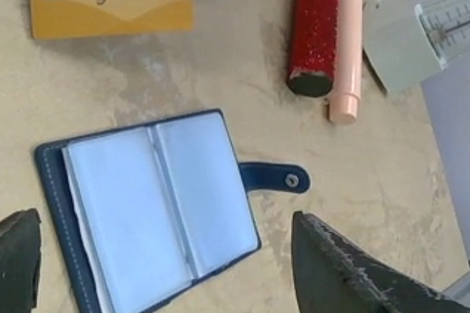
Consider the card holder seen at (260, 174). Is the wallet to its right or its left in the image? Left.
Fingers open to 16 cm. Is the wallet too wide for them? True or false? False.
